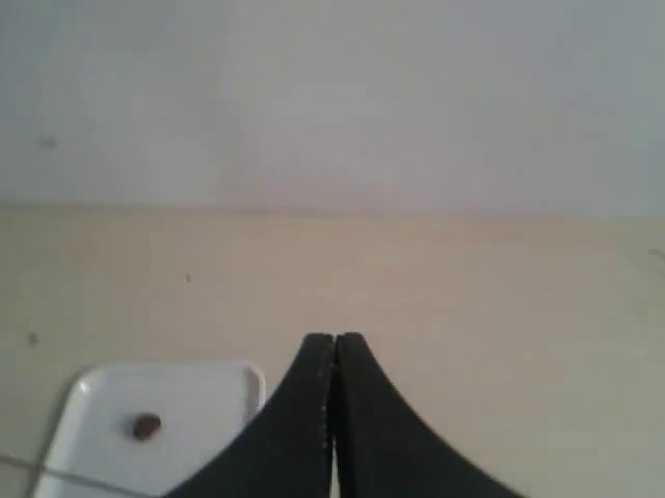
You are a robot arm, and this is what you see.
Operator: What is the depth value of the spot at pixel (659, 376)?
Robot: 0.453 m
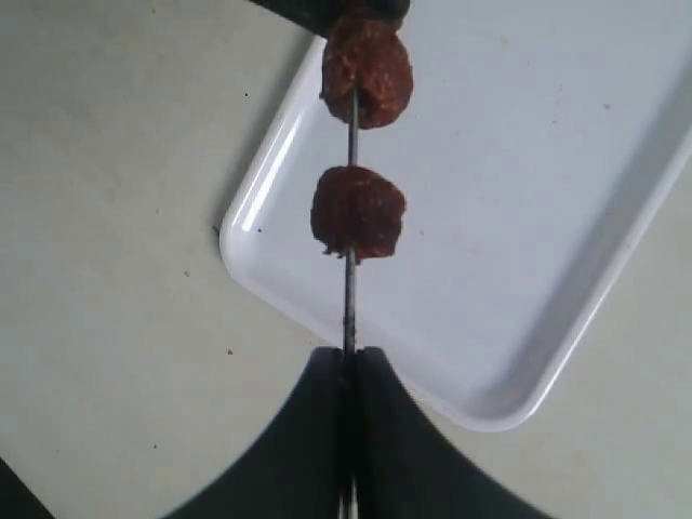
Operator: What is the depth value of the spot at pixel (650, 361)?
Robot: 0.250 m
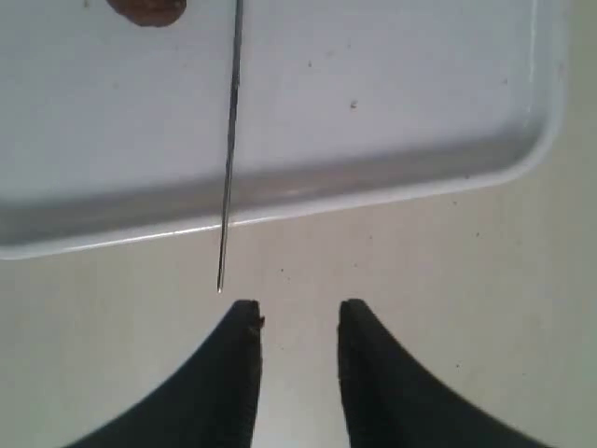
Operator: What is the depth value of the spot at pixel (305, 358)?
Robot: 0.224 m
